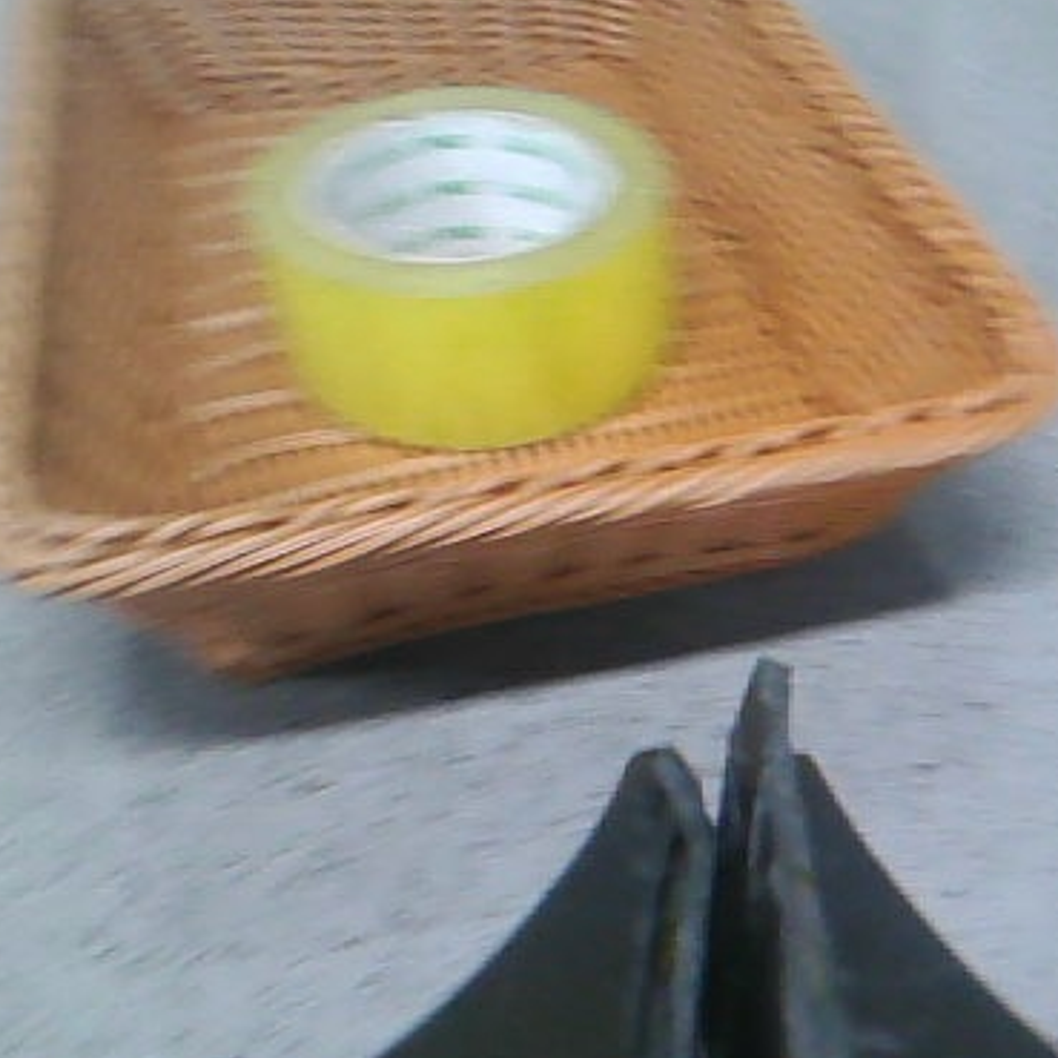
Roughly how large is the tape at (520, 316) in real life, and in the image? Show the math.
Actual size ≈ 10.3 cm
Opposite edges: (269, 273), (670, 262)
Size in pixels = sqrt((670 - 269)^2 + (273 - 262)^2) = 401 px
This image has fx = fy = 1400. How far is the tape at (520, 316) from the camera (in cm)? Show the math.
Depth = focal length * actual size / size in pixels = 1400 * 10.3 / 401 = 36.0 cm
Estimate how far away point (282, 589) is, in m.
0.282
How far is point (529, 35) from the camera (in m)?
0.540
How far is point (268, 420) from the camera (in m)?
0.390
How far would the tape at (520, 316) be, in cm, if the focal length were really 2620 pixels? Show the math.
Depth = focal length * actual size / size in pixels = 2620 * 10.3 / 401 = 67.3 cm
